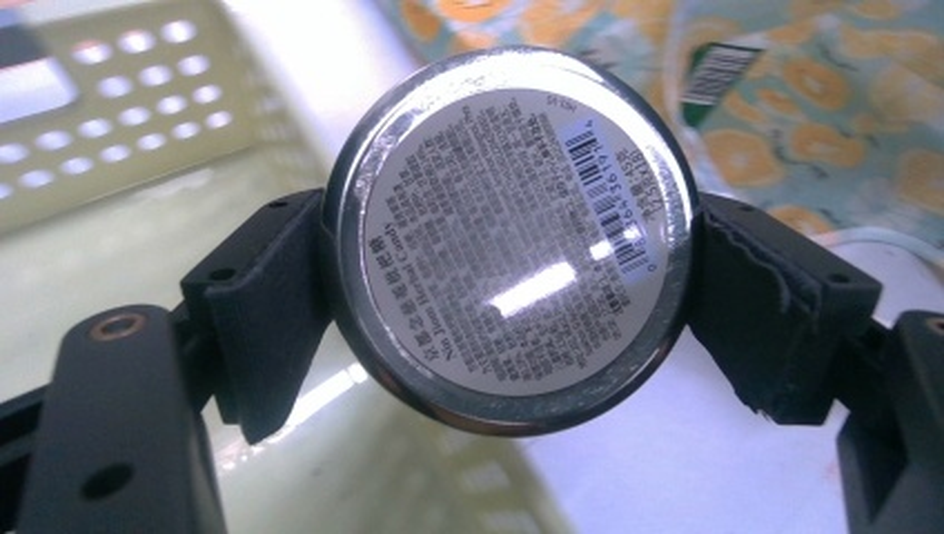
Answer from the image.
depth from camera for the round silver tin -> 8.1 centimeters
Width of the round silver tin greater than 4 centimeters? True or false? -> true
